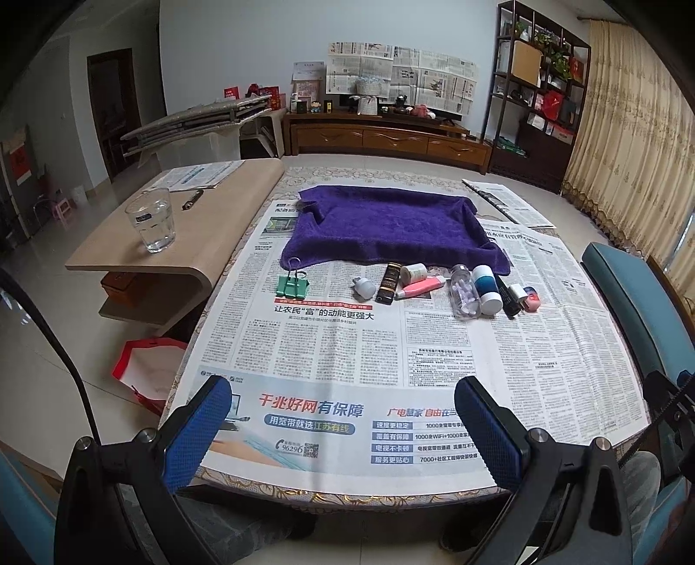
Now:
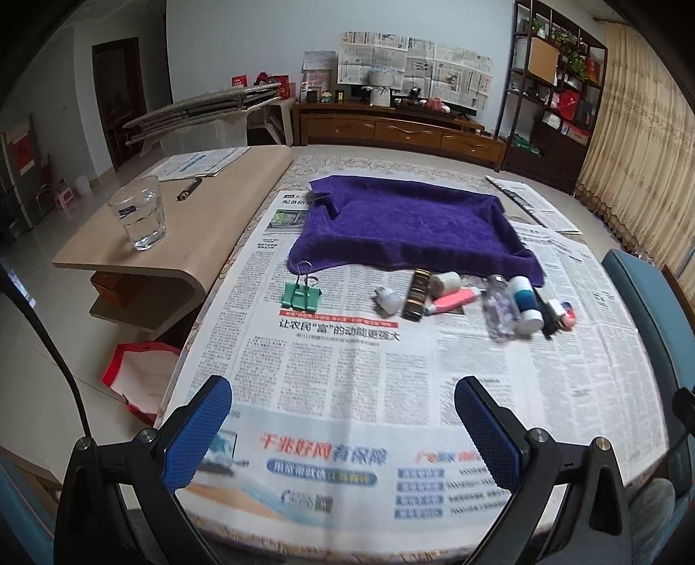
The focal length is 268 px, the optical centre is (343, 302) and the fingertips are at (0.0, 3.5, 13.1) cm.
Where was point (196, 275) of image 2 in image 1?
[204, 272]
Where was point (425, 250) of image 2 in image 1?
[398, 247]
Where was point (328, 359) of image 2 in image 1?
[314, 334]
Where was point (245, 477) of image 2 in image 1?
[246, 431]
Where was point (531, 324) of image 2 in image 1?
[491, 305]
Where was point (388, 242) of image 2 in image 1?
[365, 241]
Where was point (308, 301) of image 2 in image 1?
[298, 290]
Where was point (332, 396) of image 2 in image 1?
[318, 363]
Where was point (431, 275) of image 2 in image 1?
[401, 267]
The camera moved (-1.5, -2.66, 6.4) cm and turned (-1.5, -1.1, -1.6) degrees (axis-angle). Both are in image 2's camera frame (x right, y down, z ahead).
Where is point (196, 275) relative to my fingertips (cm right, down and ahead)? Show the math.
Match in image 1: (204, 272)
Lens distortion: noticeable, but triangulation still works here
Corrected for the turn = (204, 272) rotated by (1.5, 1.1, 1.6) degrees = (211, 261)
Parallax in x = 211 − 196 = 15 px
Pixels from centre = 211 − 343 = -132 px
Depth = (focal length × move right − pixels from centre × move ahead) / parallax = (268 × (-1.5) − (-132) × 6.4) / 15 = (-402 − (-844.8)) / 15 = 442.8 / 15 = 29.5 cm
Right of the camera ≈ -18.2 cm
Down from the camera ≈ -3.3 cm
From the fingertips = (right, down, depth) − fingertips = (-18.2, -3.3, 29.5) − (0.0, 3.5, 13.1) = (-18.2, -6.8, 16.4) cm
Would the fingertips close on that exact spot? no
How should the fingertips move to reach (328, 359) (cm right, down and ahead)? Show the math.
Match in image 1: (314, 334)
Lens distortion: small
Corrected for the turn = (314, 334) rotated by (1.5, 1.1, 1.6) degrees = (318, 326)
Parallax in y = 326 − 359 = -33 px
Pixels from centre = 326 − 302 = 24 px
Depth = (focal length × move down − pixels from centre × move ahead) / parallax = (268 × (-2.66) − 24 × 6.4) / (-33) = (-712.88 − 153.6) / (-33) = -866.48 / (-33) = 26.3 cm
Right of the camera = (x − centre x) × depth / focal length = (328 − 343) × 26.3 / 268 = -1.5 cm
Down from the camera = (y − centre y) × depth / focal length = (359 − 302) × 26.3 / 268 = 5.6 cm
From the fingertips = (right, down, depth) − fingertips = (-1.5, 5.6, 26.3) − (0.0, 3.5, 13.1) = (-1.5, 2.1, 13.2) cm
Would the fingertips close on that exact spot? no
